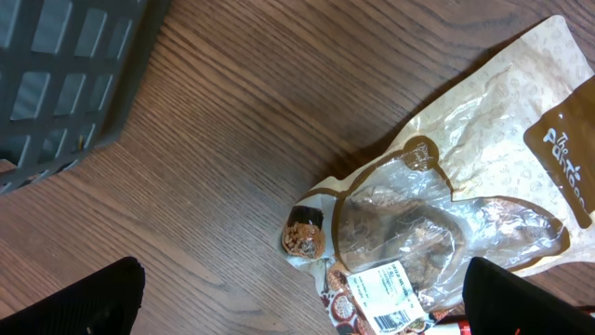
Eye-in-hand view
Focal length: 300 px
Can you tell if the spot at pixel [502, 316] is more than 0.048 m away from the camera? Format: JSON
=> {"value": true}
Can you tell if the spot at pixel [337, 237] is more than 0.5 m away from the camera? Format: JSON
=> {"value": false}
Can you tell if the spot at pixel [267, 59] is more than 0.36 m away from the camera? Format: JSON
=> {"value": false}
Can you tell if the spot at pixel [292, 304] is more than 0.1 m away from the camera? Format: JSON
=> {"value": true}
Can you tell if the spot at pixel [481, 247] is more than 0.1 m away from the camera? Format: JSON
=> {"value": true}
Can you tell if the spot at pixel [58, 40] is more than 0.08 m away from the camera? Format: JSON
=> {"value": true}
